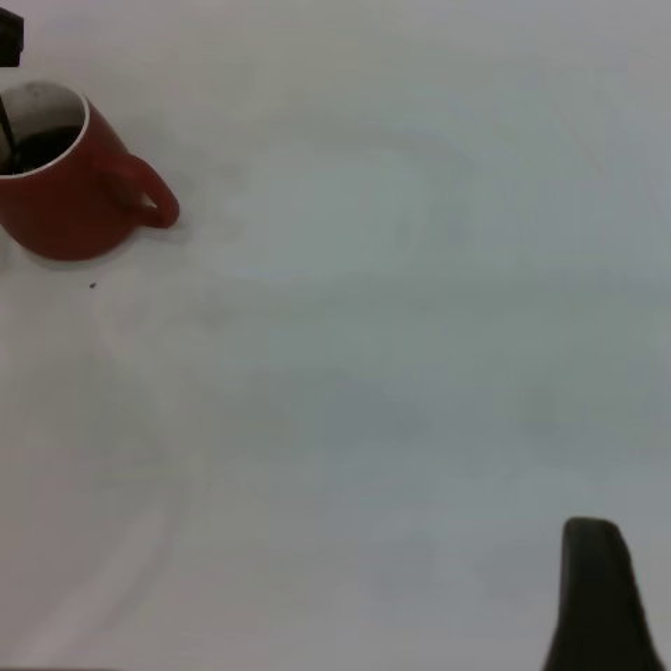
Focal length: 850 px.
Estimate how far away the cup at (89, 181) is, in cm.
56.7
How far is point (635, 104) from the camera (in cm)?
63.6
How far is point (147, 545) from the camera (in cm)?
48.0
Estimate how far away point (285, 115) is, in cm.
63.9
